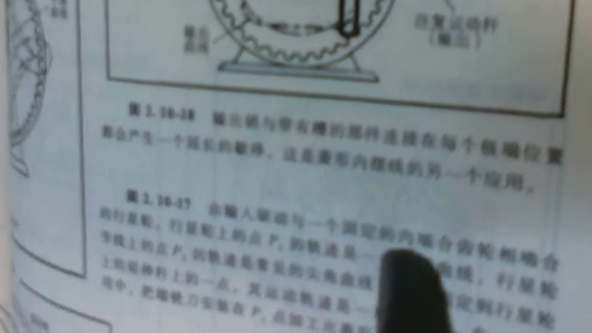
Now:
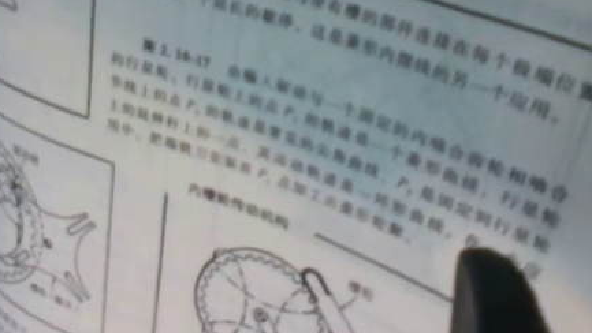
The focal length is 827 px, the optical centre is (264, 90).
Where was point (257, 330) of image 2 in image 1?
out of view
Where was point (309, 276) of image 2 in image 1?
out of view
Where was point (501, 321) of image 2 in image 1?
on the gripper
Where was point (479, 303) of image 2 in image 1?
on the gripper
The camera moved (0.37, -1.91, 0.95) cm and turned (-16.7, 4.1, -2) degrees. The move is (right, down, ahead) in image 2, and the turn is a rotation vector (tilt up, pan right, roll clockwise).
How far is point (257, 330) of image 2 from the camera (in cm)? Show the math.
In image 1: out of view, so can't triangulate
Depth: about 17.6 cm
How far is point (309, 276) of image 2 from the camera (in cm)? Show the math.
In image 1: out of view, so can't triangulate
Depth: about 16.4 cm
